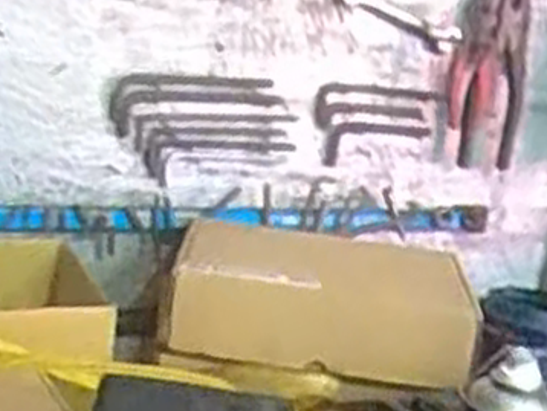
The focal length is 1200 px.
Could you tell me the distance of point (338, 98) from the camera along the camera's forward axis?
4.228ft

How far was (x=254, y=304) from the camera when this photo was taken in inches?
42.24

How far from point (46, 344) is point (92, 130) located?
26.8 cm

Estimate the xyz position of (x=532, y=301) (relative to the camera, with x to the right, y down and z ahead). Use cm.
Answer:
(27.2, 10.1, 127.1)

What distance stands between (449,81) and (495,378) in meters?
0.679

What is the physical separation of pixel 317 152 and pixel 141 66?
0.225 m

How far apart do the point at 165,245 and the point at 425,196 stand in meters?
0.325

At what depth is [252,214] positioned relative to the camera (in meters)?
1.270

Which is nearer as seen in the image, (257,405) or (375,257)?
(257,405)

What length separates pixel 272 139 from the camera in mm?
1265

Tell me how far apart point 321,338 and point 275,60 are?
0.989 feet

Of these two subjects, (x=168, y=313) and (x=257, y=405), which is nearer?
(x=257, y=405)

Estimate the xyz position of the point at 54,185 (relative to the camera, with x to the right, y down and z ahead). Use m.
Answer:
(-0.221, -0.020, 1.196)

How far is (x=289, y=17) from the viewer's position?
123.0cm

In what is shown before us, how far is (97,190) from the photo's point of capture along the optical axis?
47.88 inches

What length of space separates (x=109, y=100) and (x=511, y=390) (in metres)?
0.618

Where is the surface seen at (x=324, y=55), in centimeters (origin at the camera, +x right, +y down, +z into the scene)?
(5.4, -15.7, 126.1)

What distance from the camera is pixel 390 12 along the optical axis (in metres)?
1.286

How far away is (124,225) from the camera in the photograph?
1.208m

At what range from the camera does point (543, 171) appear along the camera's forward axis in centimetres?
145.9
